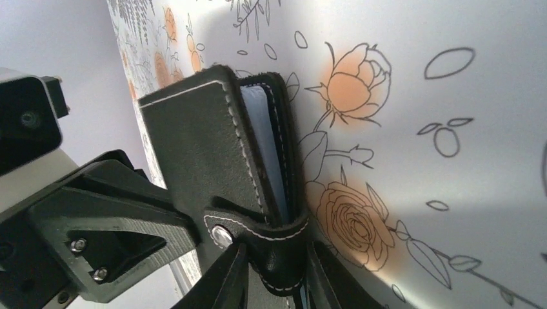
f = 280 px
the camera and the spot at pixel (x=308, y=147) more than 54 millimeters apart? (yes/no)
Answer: yes
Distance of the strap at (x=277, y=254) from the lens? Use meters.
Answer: about 0.079 meters
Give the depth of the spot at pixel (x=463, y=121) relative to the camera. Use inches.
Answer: about 1.9 inches
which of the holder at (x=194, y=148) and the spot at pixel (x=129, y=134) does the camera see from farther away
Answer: the spot at pixel (x=129, y=134)
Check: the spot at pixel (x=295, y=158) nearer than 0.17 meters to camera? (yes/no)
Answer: yes
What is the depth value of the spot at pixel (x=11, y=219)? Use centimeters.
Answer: about 12.6 centimeters
